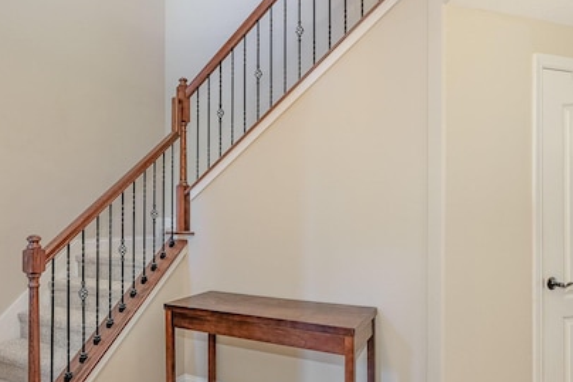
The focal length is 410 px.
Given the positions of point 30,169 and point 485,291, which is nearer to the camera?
point 485,291

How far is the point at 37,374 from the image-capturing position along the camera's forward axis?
1.94m

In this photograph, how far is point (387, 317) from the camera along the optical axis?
7.98 feet

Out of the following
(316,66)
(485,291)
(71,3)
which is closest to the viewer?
(485,291)

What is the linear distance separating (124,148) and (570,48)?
11.4 feet

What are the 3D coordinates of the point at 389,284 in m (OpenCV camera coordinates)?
(0.58, 0.55, 2.44)

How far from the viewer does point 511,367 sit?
2.28m

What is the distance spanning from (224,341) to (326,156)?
1483 millimetres

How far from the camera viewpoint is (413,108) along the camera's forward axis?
95.6 inches

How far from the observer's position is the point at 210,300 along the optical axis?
2.58 metres

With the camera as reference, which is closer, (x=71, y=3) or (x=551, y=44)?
(x=551, y=44)

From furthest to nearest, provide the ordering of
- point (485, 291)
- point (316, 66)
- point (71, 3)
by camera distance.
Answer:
1. point (71, 3)
2. point (316, 66)
3. point (485, 291)

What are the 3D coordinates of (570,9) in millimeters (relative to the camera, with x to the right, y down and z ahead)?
(1456, -932, 2429)

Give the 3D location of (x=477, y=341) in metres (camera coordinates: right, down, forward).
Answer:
(0.97, 0.79, 2.22)

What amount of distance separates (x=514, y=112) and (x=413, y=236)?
0.82 metres

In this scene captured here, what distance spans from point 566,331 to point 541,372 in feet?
0.92

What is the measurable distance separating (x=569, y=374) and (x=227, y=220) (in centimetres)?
219

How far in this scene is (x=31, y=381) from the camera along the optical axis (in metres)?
1.93

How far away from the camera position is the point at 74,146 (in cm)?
343

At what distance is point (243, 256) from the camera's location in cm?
285

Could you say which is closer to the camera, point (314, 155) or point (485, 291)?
point (485, 291)

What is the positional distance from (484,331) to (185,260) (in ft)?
6.36

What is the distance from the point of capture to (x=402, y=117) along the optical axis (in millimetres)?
2457
